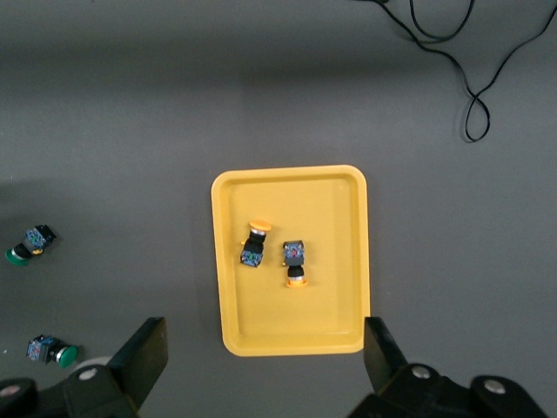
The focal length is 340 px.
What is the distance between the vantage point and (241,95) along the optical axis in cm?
59.3

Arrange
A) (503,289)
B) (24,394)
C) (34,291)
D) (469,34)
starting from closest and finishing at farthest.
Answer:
(24,394) → (469,34) → (503,289) → (34,291)

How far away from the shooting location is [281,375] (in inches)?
25.20

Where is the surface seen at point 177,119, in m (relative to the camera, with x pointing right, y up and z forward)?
(-0.185, 0.162, 0.603)

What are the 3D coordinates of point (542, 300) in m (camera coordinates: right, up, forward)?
(0.471, -0.161, 0.600)

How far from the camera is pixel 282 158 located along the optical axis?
0.600m

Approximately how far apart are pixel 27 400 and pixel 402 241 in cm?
58.5

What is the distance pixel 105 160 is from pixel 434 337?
2.259 feet

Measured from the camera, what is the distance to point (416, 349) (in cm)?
62.1

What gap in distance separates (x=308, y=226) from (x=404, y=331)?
264 mm

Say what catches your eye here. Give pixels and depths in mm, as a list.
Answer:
- yellow tray [348, 253]: 608 mm

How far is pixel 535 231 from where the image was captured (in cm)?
58.9

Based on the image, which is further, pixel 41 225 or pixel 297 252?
pixel 41 225

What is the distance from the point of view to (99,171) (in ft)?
2.031

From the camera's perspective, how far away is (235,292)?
621mm

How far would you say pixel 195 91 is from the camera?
59.6 cm

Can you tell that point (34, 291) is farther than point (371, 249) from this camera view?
Yes

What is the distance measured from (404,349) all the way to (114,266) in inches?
22.30
